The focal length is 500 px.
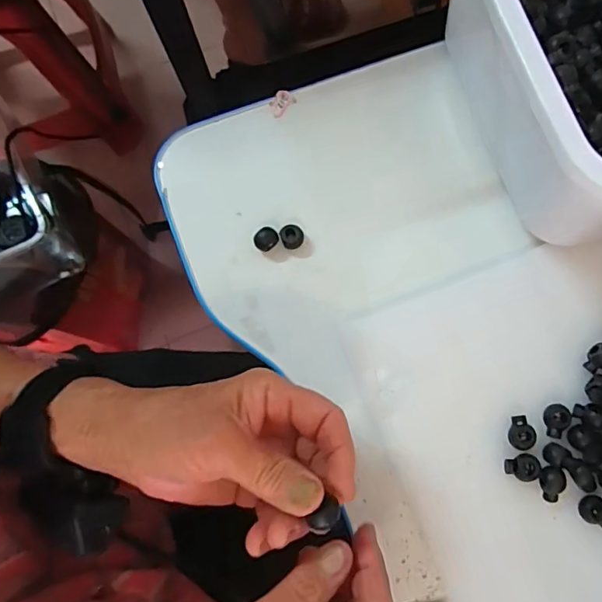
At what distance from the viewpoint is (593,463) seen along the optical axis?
0.292 meters

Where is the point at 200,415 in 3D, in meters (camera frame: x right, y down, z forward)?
(-0.048, 0.058, 0.256)

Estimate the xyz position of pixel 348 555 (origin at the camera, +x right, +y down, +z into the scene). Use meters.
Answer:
(0.026, 0.133, 0.255)

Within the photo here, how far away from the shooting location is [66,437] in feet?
0.947

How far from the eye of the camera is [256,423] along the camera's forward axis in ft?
0.880

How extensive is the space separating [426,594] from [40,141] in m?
1.035

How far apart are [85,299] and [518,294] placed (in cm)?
70.5

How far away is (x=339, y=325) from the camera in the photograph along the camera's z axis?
14.00 inches

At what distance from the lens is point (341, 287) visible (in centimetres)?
36.3

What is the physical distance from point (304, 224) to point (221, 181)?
0.234 feet

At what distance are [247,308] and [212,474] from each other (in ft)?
0.454

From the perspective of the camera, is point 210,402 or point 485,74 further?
point 485,74

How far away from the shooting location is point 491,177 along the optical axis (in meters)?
0.366

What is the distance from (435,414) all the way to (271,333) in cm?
12.8

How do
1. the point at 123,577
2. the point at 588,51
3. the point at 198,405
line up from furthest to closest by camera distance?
the point at 123,577 > the point at 588,51 > the point at 198,405

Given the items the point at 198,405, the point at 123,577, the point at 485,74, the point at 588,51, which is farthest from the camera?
the point at 485,74

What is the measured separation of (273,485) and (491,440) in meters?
0.159

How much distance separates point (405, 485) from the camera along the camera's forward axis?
327 millimetres

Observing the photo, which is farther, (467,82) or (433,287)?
(467,82)

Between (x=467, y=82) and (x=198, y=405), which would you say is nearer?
(x=198, y=405)

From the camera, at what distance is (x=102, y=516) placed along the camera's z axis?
0.973 feet

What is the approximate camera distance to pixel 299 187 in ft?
1.270

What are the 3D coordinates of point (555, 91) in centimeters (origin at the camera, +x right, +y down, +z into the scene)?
(13.7, -11.1, 25.6)
